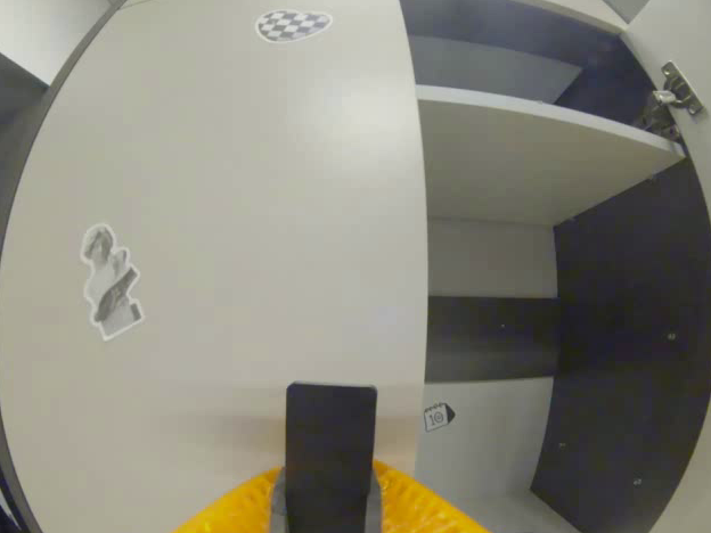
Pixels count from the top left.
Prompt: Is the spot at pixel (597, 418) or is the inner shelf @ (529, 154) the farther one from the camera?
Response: The spot at pixel (597, 418) is further.

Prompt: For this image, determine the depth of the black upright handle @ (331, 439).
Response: 0.109 metres.

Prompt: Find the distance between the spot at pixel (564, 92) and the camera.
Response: The depth is 0.348 metres.

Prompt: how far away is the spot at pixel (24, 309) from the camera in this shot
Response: 0.150 metres.

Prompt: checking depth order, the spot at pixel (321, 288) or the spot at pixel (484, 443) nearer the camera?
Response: The spot at pixel (321, 288) is closest.

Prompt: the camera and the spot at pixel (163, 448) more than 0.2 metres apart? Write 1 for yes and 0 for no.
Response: 0

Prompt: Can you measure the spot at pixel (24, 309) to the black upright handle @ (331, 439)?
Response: Around 0.199 metres, point to point.

